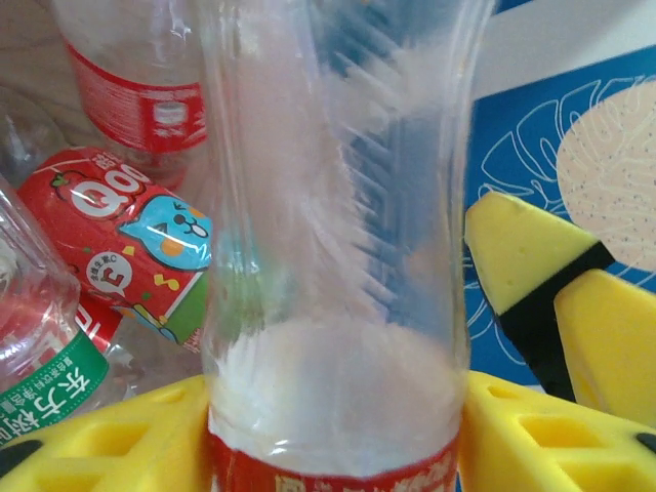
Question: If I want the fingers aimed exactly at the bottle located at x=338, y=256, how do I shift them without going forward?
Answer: Right 0.0 centimetres and up 3.9 centimetres

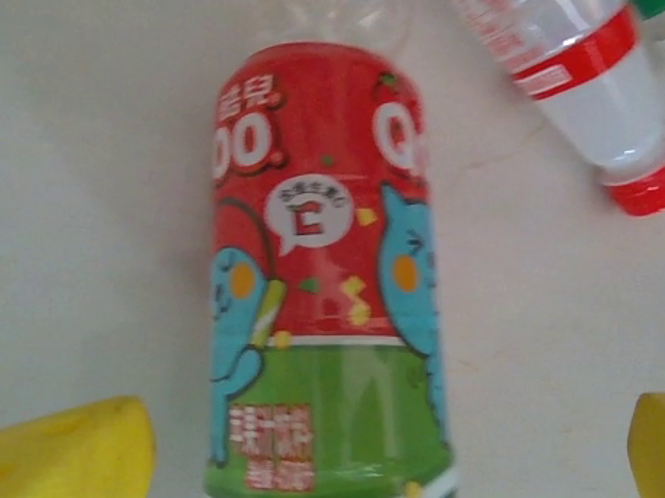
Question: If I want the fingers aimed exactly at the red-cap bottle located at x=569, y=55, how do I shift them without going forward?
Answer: Right 6.0 centimetres and up 3.7 centimetres

